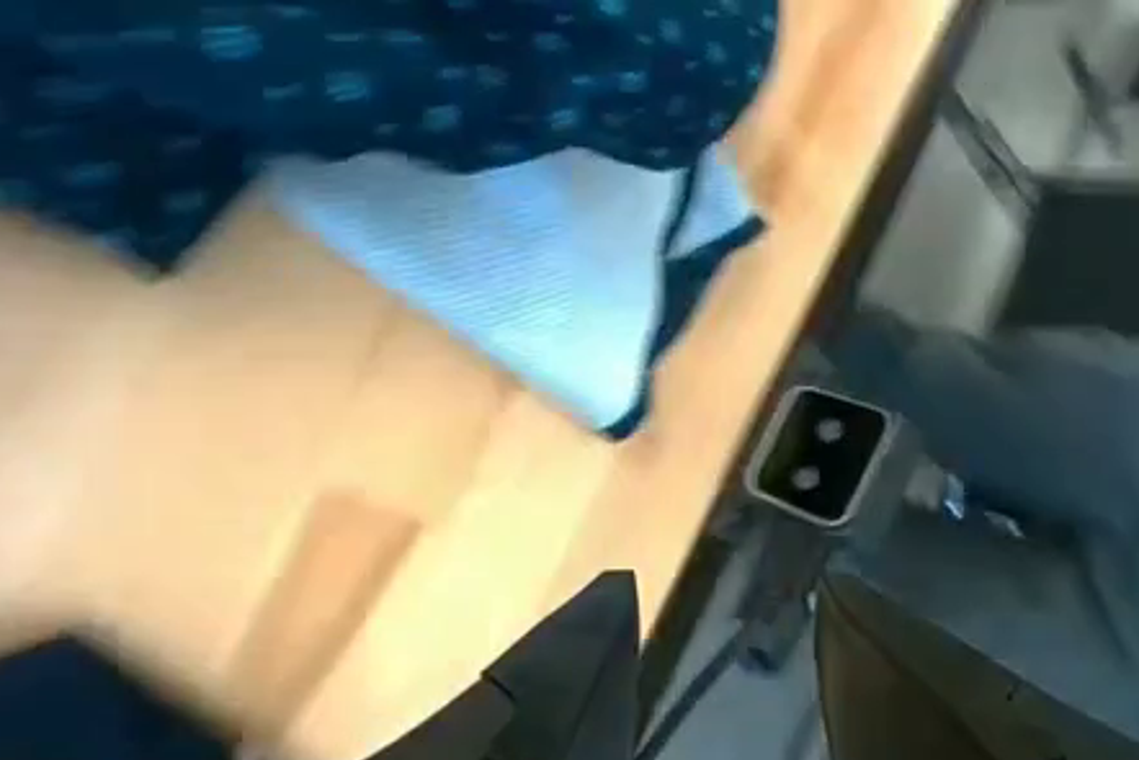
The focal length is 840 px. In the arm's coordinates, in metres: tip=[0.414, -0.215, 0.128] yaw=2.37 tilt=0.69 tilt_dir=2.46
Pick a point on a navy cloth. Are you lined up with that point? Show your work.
Navy cloth: at (101, 106)
Spot straight below the gripper: (359, 427)
Error right in the image ≈ -0.045 m
Error up in the image ≈ 0.071 m
Image right, in the arm's axes = (cos(yaw), sin(yaw)) = (cos(2.37), sin(2.37)) = (-0.717, 0.697)
Image up, in the arm's axes = (-sin(yaw), cos(yaw)) = (-0.697, -0.717)
Move = error right × image right + error up × image up = -0.045 × (-0.717, 0.697) + 0.071 × (-0.697, -0.717) = (-0.017, -0.082) m
New position = tip + move = (0.414, -0.215) + (-0.017, -0.082) = (0.397, -0.297) m
Distance to move = √((-0.017)² + (-0.082)²) = 0.084 m
Lined up (within 0.02 m)? 0.084 ≥ 0.02, so no
